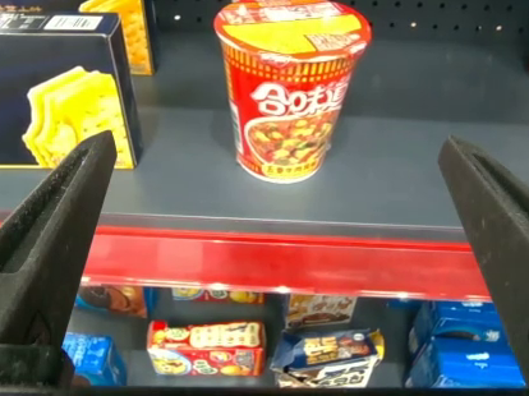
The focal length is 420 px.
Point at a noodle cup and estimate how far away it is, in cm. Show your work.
Location: (293, 38)
Opposite edges: (229, 97), (350, 77)
Size in the image = √((350 − 229)² + (97 − 77)²) = 123 px
True size ≈ 7.2 cm
Depth = focal length × true size ÷ size in the image = 420 × 7.2 ÷ 123 = 24.6 cm
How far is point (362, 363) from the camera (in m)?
0.448
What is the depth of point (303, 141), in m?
0.259
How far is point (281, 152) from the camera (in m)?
0.265
